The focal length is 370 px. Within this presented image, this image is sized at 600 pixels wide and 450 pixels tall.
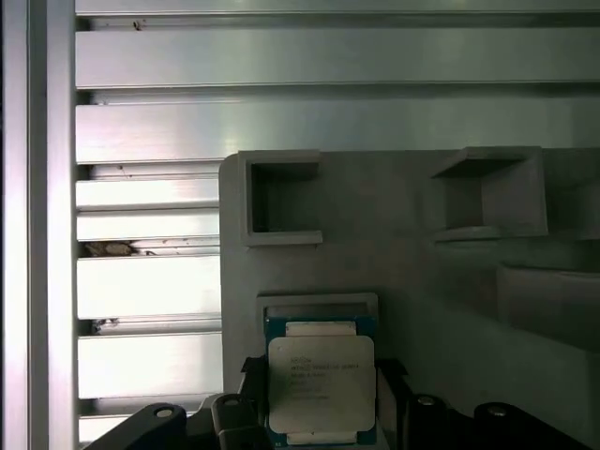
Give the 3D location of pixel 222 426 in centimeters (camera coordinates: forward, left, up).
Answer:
(9.4, 2.0, -5.0)

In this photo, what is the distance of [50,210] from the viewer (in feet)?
0.62

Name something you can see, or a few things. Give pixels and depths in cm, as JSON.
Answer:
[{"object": "grey tray", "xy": [422, 282], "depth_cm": 18.7}, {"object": "cpu", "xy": [321, 380], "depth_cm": 14.2}]

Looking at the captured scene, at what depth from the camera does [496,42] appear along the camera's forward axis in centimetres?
20.0

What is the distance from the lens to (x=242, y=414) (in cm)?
9.9

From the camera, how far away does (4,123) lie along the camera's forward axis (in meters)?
0.19

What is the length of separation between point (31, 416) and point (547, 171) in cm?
29.2

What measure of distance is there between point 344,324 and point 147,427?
81 mm

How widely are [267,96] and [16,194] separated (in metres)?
0.14

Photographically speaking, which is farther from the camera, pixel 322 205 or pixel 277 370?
pixel 322 205

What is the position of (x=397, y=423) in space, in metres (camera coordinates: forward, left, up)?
(0.111, -0.029, -0.058)

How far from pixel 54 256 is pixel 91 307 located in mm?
32

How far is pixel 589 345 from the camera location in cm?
13.7

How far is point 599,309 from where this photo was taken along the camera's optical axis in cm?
13.0

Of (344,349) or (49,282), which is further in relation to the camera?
(49,282)

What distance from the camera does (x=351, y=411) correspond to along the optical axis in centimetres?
14.2

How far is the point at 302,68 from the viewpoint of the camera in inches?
7.69
